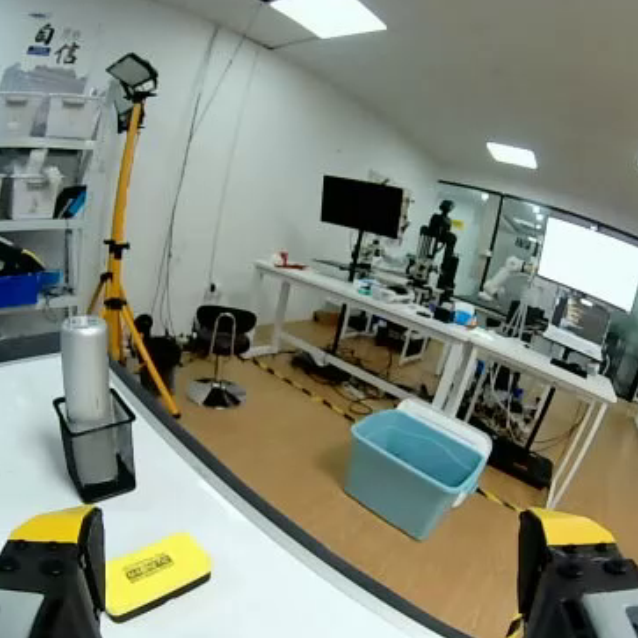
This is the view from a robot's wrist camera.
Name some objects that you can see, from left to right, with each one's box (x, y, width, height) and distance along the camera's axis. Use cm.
white storage box: [46, 93, 54, 46], 124.9 cm
black mesh pen holder: [53, 388, 82, 115], 32.8 cm
yellow whiteboard eraser: [105, 533, 106, 89], 24.0 cm
black monitor: [320, 176, 82, 61], 234.5 cm
light blue plastic bin: [344, 411, 141, 129], 132.5 cm
white desk: [455, 329, 162, 179], 127.0 cm

